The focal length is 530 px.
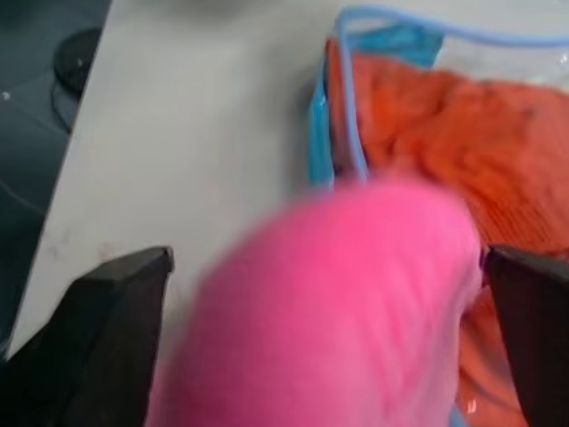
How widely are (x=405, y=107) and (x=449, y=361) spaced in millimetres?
174

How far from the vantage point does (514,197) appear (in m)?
0.220

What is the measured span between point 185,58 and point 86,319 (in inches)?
10.24

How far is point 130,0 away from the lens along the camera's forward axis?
33.2 centimetres

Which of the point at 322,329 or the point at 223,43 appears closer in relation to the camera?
the point at 322,329

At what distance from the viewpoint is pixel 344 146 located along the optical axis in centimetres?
22.0

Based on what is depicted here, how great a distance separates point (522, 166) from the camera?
229 millimetres

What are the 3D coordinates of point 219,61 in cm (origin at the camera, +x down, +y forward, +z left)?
(-8.8, 31.0, 3.8)

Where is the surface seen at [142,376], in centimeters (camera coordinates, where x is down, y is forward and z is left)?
(2.4, 7.7, 2.1)

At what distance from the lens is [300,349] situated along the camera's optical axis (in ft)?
0.263

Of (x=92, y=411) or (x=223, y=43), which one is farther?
(x=223, y=43)

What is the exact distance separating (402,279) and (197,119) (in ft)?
0.649

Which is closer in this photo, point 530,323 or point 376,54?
point 530,323

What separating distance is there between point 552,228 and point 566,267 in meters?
0.146

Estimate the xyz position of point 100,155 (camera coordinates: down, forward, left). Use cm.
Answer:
(-2.6, 23.7, 8.2)

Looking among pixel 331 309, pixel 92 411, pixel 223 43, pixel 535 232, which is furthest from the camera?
pixel 223 43

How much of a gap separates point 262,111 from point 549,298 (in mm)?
221

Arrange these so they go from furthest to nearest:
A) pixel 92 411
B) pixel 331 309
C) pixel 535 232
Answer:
pixel 535 232, pixel 331 309, pixel 92 411

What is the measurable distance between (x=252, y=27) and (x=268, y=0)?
40mm

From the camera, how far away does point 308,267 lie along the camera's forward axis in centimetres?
8.9

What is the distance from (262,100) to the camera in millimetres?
290

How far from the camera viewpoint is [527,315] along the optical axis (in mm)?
84

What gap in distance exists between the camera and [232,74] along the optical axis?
0.992ft
